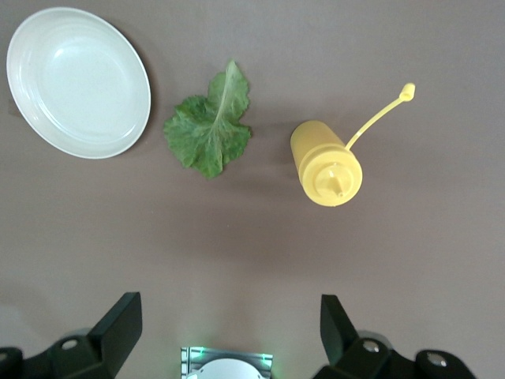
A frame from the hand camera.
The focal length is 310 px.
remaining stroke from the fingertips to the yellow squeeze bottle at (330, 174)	6 inches.
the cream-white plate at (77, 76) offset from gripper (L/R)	Left 9 inches.
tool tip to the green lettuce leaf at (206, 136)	13 inches.
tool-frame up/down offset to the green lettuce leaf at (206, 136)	Up 4 inches.
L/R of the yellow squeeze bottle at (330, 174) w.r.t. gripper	Right.
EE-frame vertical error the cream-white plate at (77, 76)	Up 7 inches.
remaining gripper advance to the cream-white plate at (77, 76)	12 inches.
